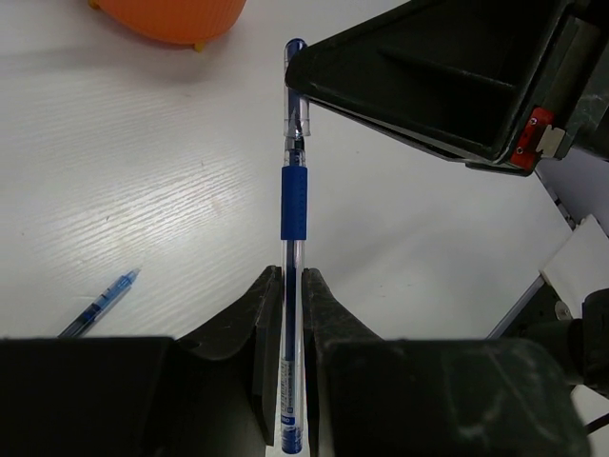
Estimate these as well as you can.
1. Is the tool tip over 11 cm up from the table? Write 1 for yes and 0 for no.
1
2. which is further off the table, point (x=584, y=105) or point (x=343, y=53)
Point (x=584, y=105) is higher.
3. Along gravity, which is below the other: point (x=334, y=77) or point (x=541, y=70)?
Point (x=334, y=77) is lower.
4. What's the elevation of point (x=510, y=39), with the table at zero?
It's 22.5 cm up.
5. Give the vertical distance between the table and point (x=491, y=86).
It's 21.9 cm up.
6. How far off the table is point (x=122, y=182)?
Its height is 0.0 cm.
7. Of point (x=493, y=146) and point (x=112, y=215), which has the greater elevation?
Point (x=493, y=146) is higher.
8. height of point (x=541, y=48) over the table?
Its height is 23.4 cm.
